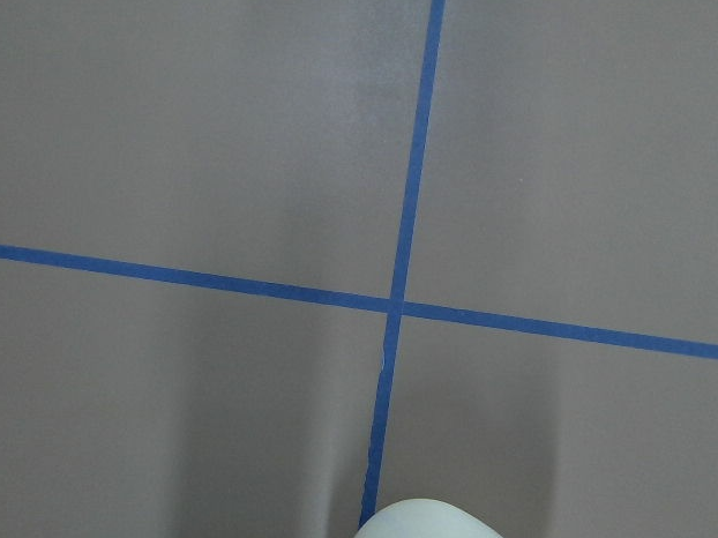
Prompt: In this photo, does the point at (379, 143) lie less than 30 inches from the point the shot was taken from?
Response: Yes.

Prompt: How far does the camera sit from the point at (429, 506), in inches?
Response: 13.3 inches.

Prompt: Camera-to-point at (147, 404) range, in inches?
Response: 14.6 inches.

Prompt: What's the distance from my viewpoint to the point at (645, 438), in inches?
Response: 14.5 inches.

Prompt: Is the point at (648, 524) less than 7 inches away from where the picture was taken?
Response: No.

